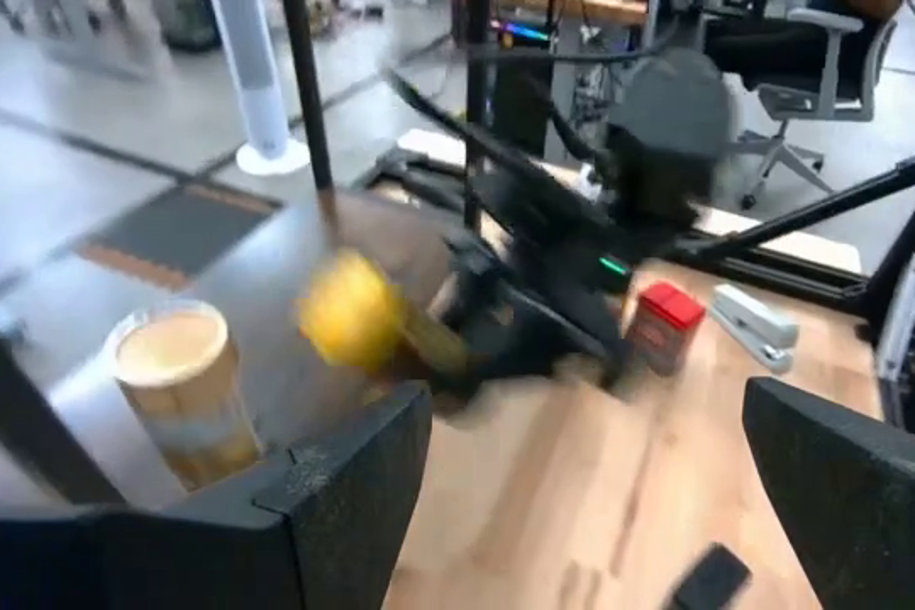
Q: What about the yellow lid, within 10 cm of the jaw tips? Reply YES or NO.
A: NO.
